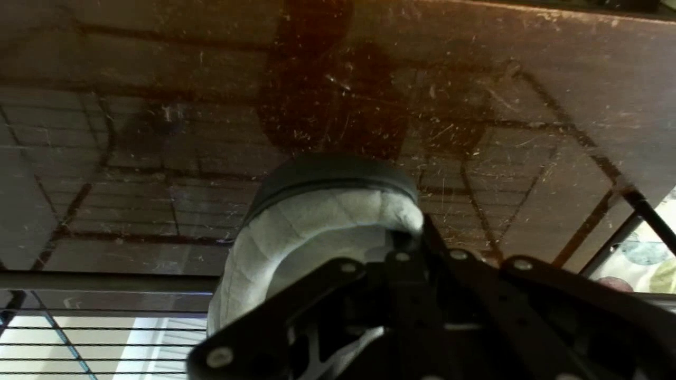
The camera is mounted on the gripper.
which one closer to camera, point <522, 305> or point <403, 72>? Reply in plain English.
Point <522, 305> is closer.
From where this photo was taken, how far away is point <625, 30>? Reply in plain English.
It's about 348 mm away.
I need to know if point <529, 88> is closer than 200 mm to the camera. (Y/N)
N
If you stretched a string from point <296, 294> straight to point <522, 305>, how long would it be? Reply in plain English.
approx 58 mm
